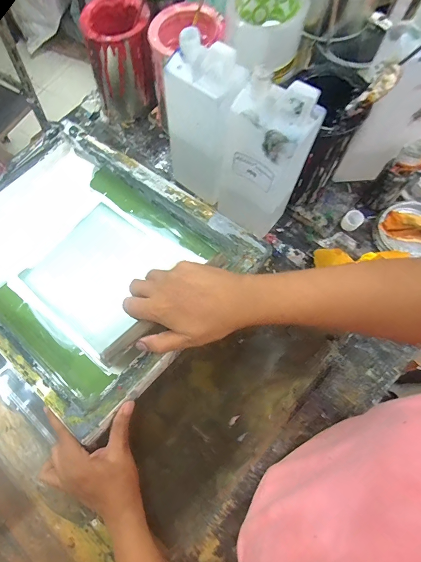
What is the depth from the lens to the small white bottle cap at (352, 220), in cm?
51.7
